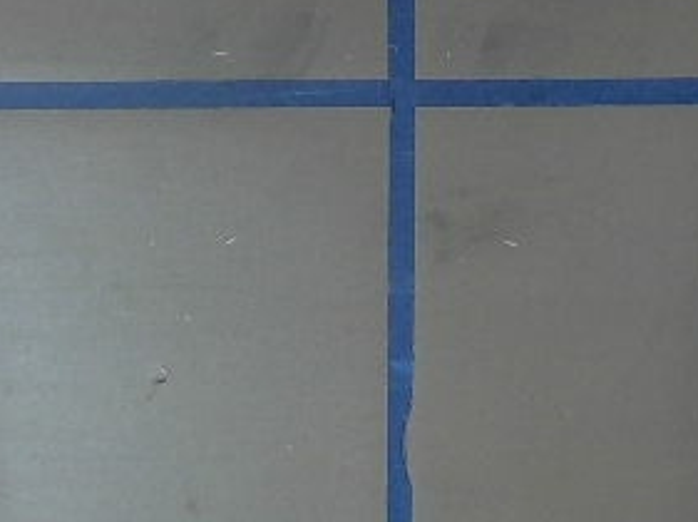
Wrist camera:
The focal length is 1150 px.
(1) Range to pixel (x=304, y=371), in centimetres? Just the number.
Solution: 44.6
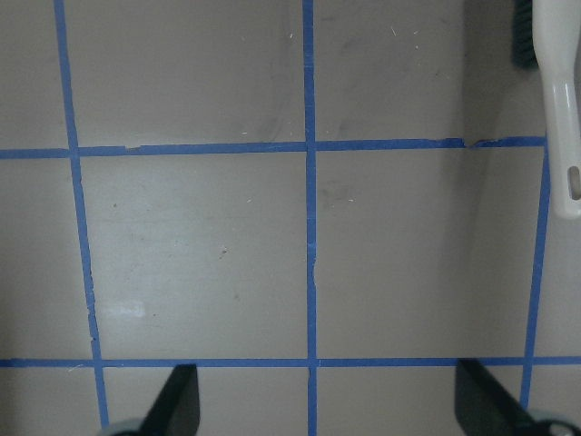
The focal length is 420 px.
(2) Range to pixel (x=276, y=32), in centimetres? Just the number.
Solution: 40.6
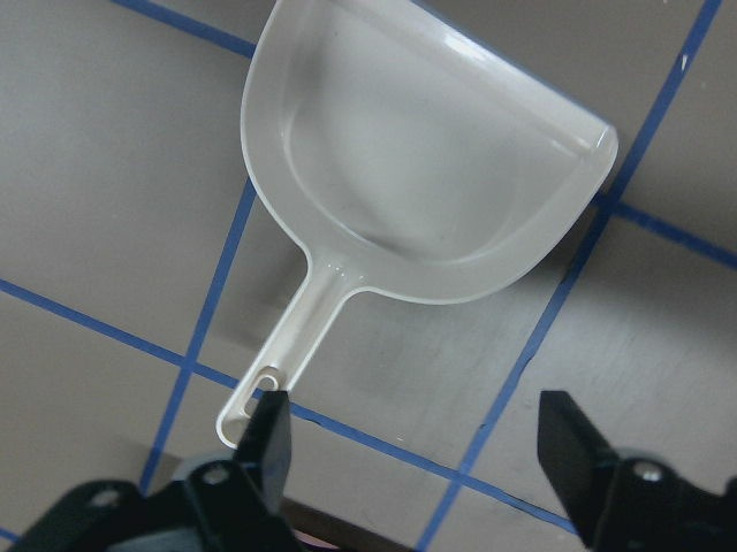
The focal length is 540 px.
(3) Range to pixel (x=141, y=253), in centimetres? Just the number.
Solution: 41.0
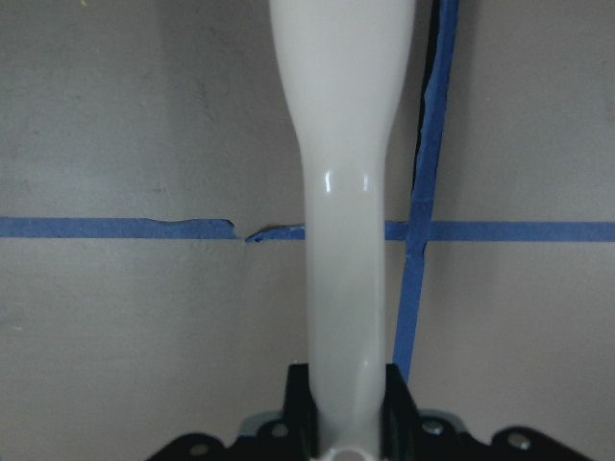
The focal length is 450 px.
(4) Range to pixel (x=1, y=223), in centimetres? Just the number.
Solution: 20.1
